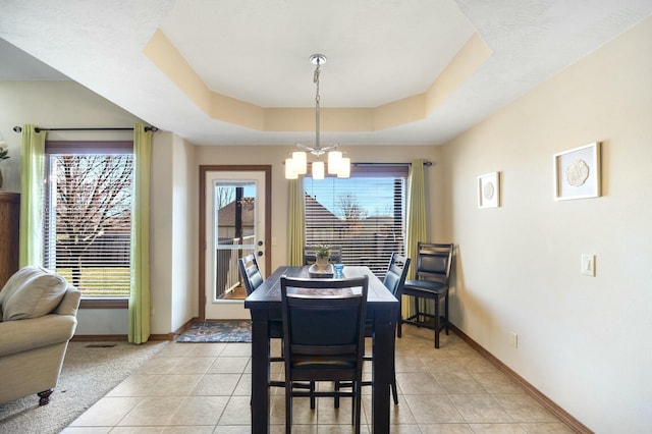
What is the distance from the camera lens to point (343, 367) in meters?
1.77

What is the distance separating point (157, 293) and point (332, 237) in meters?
2.28

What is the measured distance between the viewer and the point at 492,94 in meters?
2.59

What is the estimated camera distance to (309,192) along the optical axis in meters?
4.31

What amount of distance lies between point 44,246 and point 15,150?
46.5 inches

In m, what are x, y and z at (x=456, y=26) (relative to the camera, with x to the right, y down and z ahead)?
(0.89, -1.30, 2.10)

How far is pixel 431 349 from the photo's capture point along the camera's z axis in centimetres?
335

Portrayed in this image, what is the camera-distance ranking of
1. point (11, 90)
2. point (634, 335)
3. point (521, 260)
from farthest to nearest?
point (11, 90) → point (521, 260) → point (634, 335)

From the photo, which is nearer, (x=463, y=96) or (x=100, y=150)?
(x=463, y=96)

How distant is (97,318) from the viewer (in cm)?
366

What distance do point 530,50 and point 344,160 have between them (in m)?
1.40

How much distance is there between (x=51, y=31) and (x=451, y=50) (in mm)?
2615

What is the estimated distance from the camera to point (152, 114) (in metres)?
3.10

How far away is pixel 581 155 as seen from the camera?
2.01 meters

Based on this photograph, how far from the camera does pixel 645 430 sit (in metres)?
1.61

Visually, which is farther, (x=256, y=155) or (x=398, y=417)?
(x=256, y=155)

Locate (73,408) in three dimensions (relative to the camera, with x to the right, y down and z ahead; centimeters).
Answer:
(-189, 143, 230)

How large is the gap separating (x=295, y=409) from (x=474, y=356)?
1994 mm

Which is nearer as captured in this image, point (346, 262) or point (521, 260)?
point (521, 260)

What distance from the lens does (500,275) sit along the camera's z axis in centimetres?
292

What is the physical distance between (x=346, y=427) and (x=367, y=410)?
0.25 meters

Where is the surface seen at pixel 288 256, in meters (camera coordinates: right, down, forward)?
(-0.51, 0.54, 4.22)

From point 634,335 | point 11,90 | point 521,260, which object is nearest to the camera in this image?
point 634,335
